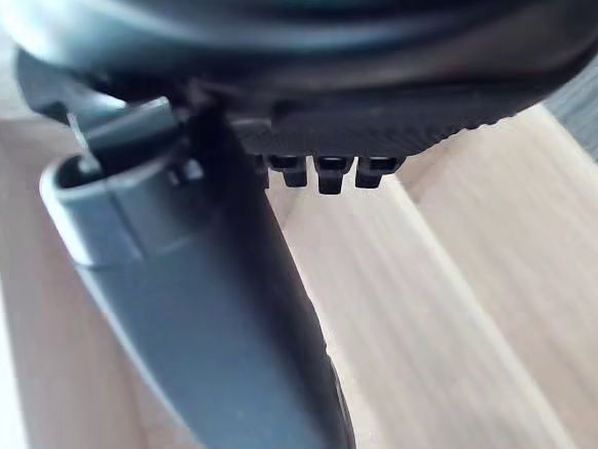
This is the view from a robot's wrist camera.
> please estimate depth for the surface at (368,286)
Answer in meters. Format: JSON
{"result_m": 0.477}
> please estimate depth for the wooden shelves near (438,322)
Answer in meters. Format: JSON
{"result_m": 0.368}
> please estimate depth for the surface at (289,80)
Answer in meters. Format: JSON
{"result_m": 0.048}
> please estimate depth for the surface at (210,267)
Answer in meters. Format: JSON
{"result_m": 0.049}
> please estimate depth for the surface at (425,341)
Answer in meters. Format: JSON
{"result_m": 0.397}
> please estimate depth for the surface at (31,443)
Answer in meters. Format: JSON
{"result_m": 0.190}
